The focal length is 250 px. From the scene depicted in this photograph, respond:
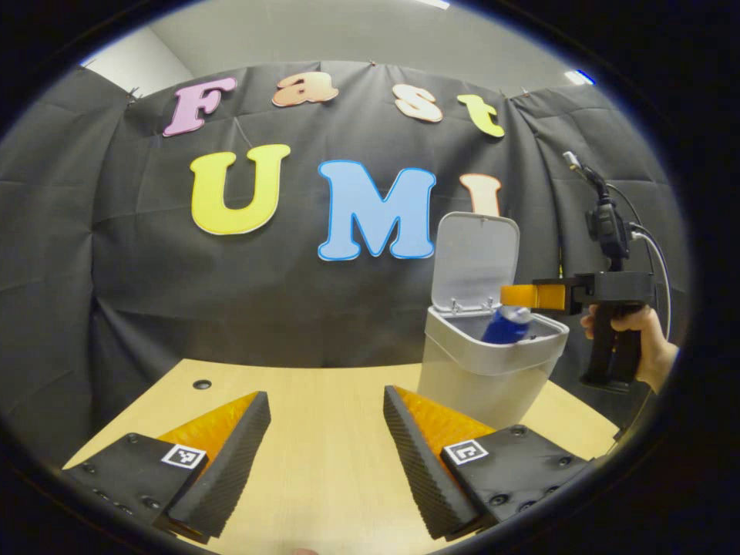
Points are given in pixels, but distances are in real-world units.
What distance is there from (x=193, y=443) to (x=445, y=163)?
0.81 metres

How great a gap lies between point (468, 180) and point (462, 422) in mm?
760

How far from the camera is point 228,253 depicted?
1.910ft

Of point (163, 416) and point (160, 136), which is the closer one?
point (163, 416)

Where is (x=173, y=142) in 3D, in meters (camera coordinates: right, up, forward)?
(-0.568, 0.497, 0.465)

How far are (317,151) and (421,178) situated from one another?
0.30 m

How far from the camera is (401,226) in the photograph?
0.65 metres

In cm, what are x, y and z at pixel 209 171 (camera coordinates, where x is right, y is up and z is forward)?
(-42.8, 34.9, 52.1)

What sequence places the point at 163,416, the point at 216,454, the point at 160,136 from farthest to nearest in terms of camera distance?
the point at 160,136
the point at 163,416
the point at 216,454

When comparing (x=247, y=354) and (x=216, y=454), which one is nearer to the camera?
(x=216, y=454)

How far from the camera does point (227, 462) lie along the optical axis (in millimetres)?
51

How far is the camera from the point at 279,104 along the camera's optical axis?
51.4 cm

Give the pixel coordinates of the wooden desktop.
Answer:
(307,432)

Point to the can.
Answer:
(506, 325)

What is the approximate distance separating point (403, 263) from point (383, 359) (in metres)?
0.35

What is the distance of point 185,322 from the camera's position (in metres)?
0.59

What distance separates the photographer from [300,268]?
0.63 m

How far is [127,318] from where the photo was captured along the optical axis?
534mm

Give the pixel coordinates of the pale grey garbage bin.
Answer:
(485,378)

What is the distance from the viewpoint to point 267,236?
59.5cm
